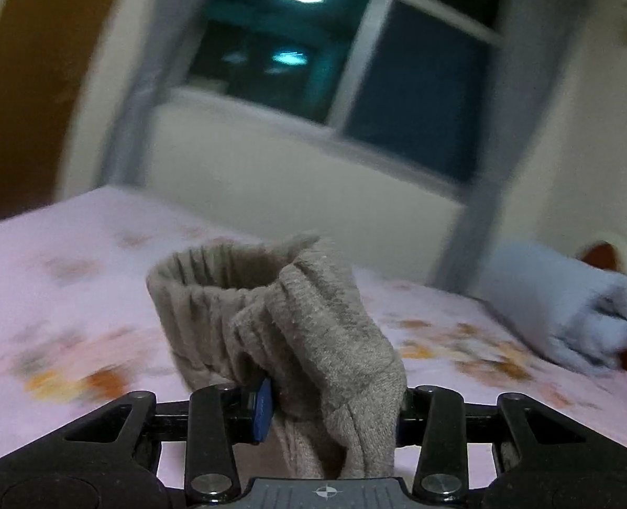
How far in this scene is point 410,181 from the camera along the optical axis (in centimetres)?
187.5

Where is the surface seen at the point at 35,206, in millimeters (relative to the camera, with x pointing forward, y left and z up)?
(1597, 1394, 262)

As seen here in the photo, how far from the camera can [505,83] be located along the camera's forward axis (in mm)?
1674

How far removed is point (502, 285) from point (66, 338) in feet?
4.249

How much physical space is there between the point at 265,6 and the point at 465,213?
1.448 metres

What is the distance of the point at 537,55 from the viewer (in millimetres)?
1661

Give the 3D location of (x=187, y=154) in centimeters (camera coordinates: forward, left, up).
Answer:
(169.7, 57.8, 46.0)

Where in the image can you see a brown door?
[13,62]

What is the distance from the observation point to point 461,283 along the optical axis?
1.885 m

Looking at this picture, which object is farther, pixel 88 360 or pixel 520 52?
pixel 520 52

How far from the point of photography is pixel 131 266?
0.726 metres

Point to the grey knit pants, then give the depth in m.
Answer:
(306, 329), 0.126 m

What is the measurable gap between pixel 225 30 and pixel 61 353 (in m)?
1.748

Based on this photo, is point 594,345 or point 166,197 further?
point 166,197

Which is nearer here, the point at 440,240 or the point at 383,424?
the point at 383,424

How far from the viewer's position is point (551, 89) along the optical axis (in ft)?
5.654

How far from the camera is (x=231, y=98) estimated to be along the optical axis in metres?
1.731

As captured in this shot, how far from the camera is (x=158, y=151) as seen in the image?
5.496 ft

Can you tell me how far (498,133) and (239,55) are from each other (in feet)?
4.309
